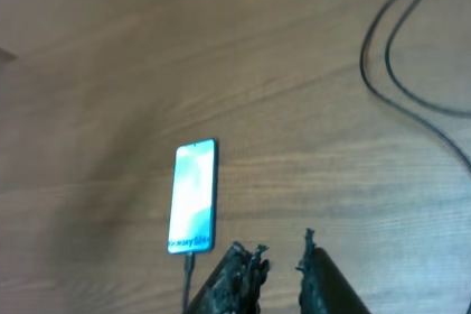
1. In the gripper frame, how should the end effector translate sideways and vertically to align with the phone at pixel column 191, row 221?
129 mm to the left / 248 mm down
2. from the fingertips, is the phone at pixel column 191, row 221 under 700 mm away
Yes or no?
yes
